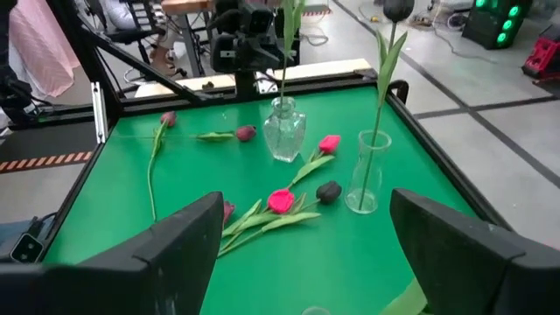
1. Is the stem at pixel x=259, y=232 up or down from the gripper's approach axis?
down
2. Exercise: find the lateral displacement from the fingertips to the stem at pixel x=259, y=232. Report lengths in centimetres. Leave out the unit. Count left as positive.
4.3
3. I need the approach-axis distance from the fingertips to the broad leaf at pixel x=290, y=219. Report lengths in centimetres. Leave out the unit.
30.5
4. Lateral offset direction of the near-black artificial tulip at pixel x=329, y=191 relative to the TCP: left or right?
right
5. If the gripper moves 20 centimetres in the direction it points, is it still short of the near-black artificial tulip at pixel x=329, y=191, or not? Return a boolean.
True
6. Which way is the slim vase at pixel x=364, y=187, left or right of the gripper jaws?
right
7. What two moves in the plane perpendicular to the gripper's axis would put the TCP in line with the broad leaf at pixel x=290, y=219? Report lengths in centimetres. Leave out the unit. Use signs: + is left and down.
[-0.9, 20.7]
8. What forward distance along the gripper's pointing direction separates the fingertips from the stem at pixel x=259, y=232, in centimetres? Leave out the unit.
29.3
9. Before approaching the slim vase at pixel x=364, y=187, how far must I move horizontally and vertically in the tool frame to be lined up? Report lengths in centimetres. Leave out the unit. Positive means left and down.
[-12.5, 15.2]
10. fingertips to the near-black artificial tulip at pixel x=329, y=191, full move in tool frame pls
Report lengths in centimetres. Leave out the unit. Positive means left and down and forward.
[-7.6, 17.3, 33.9]
